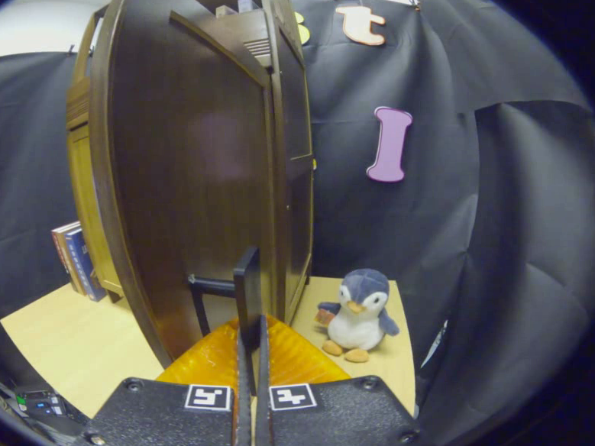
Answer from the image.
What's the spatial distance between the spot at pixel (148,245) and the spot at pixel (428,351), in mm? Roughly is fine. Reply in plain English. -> Straight line: 1365 mm.
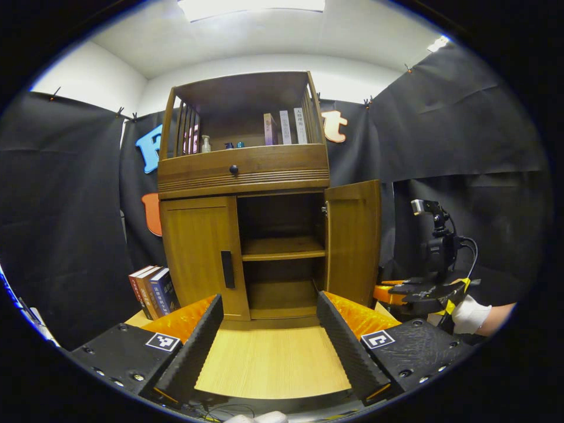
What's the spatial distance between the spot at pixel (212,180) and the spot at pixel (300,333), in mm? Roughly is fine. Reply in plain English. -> Straight line: 663 mm.
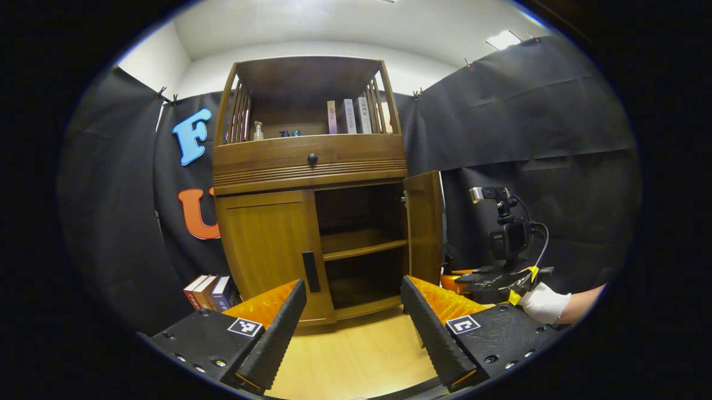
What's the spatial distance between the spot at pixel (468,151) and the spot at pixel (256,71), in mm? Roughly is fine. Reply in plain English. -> Straight line: 1114 mm.
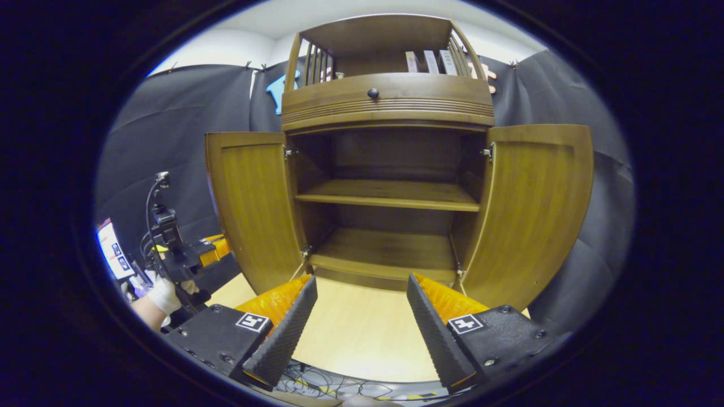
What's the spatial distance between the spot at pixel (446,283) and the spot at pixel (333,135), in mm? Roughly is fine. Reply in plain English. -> Straight line: 840 mm.
